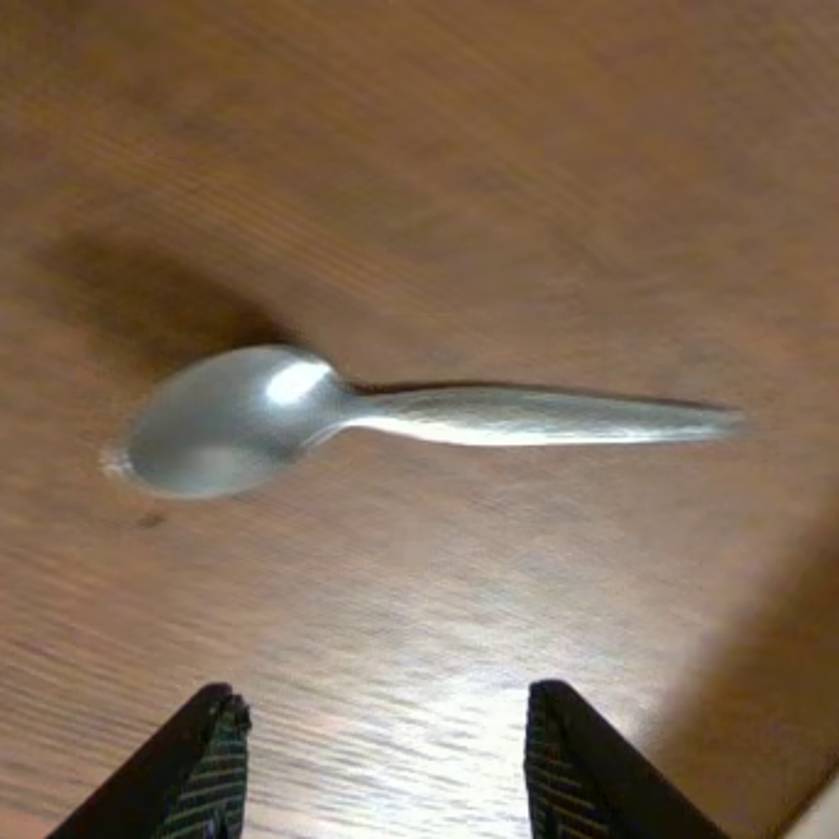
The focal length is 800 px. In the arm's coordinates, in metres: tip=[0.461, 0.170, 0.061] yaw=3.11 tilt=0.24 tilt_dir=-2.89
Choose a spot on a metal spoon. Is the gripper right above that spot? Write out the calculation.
Metal spoon: at (255, 404)
Going straight down, the gripper lands at: (304, 475)
Gap right in the picture: about -0.009 m
Gap up in the picture: about 0.019 m
Picture right, in the arm's axes = (cos(yaw), sin(yaw)) = (cos(3.11), sin(3.11)) = (-1.000, 0.032)
Picture up, in the arm's axes = (-sin(yaw), cos(yaw)) = (-0.032, -1.000)
Move = gap right * picture right + gap up * picture up = -0.009 * (-1.000, 0.032) + 0.019 * (-0.032, -1.000) = (0.008, -0.019) m
Target = tip + move = (0.461, 0.170) + (0.008, -0.019) = (0.469, 0.151) m
Distance to move = sqrt(0.008^2 + (-0.019)^2) = 0.021 m
Lined up (within 0.02 m)? 0.021 >= 0.02, so no
